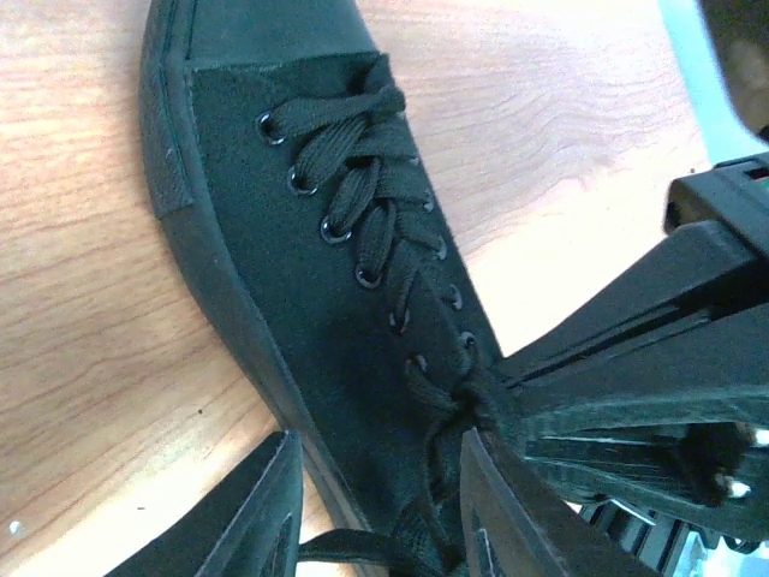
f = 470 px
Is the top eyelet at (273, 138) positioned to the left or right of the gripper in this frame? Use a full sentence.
The side of the gripper that the top eyelet at (273, 138) is on is the left.
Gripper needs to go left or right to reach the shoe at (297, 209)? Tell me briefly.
The shoe at (297, 209) lies to the gripper's left.
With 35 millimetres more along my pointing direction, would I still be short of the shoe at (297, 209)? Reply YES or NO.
YES
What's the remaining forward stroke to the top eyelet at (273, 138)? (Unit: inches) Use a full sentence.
Looking down the gripper's axis, the fingertips are behind the top eyelet at (273, 138) by 2.5 inches.
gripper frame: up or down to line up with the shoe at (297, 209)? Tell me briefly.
It's up in the gripper's frame.
